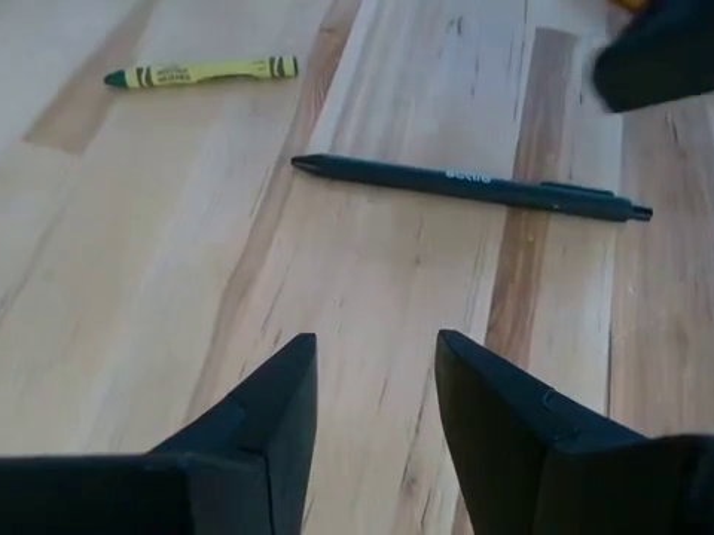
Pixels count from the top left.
**Question:** What is the Euclidean distance between the black pen @ (469, 187) and the green-yellow crayon @ (201, 70)?
**Answer:** Close to 13.2cm.

**Question:** Can you tell how far the spot at (305, 156) is from the camera?
**Answer:** Somewhere near 20.2cm.

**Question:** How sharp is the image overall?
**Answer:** The image is somewhat soft, and the dark object at the upper right is blurry.

**Question:** Compute the depth of the black pen @ (469, 187) in camera coordinates.
**Answer:** It's roughly 19.9cm from the lens.

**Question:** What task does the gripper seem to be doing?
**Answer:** It seems to be getting ready to pick up something from the wooden surface.

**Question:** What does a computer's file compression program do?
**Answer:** It makes files take up less storage space by encoding their data more efficiently.

**Question:** which one is more distant the green-yellow crayon @ (201, 70) or the spot at (351, 376)
**Answer:** That's the green-yellow crayon @ (201, 70).

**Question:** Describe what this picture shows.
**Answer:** A crayon and a dark pen lie on a light wooden surface, with the dark jaws of a gripper in the foreground and a blurry dark object at the upper right.

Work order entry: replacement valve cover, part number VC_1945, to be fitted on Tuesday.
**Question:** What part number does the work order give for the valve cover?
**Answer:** The part number is VC_1945.

